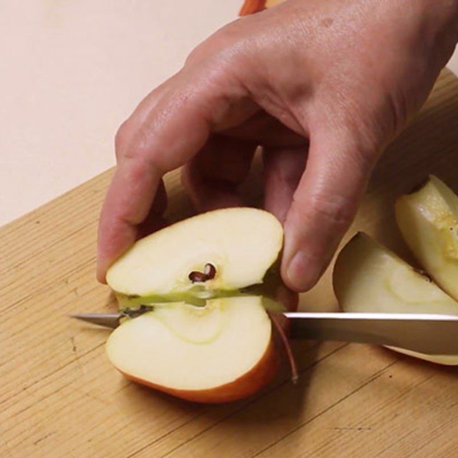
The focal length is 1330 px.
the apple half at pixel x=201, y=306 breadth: 7.6 centimetres
